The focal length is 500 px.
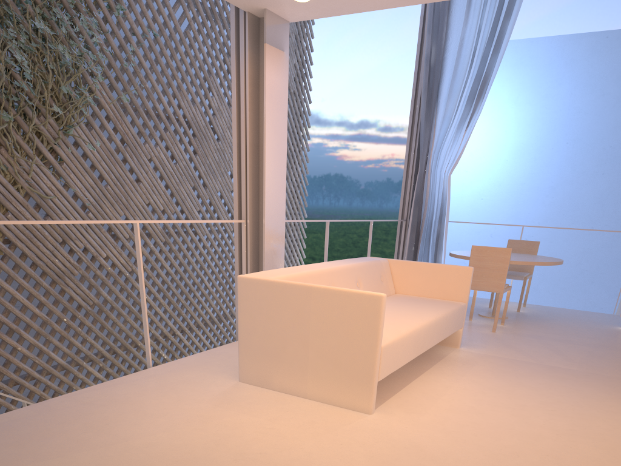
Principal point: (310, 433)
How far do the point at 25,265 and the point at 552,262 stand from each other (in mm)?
2854

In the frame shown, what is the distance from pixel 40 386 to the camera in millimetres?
4562

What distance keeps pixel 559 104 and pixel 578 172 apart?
1067mm

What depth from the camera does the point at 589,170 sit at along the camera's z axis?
7.88 meters

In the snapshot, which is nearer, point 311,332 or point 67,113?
point 311,332

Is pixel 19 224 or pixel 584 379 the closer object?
pixel 584 379

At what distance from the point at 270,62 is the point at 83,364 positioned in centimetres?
219

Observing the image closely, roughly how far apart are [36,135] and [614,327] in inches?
133

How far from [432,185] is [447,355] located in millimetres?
1860

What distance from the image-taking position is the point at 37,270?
427cm

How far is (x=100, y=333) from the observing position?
337 centimetres

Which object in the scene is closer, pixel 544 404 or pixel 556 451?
pixel 556 451

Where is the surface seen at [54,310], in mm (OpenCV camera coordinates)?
(-1541, -742, 3002)

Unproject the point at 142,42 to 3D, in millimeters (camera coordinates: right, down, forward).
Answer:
(-1072, -2493, 3179)

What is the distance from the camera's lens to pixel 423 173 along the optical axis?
334 centimetres

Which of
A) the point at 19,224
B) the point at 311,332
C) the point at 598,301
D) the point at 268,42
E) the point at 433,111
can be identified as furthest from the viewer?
the point at 598,301

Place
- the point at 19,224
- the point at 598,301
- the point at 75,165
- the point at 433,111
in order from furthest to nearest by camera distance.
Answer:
the point at 598,301 → the point at 433,111 → the point at 75,165 → the point at 19,224

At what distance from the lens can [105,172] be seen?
3.13m

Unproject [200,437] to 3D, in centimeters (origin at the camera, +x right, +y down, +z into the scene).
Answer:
(-28, 1, 129)

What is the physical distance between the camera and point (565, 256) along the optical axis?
27.7ft

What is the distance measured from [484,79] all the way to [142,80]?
2.16 meters

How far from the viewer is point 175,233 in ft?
13.1

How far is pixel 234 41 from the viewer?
5.96ft
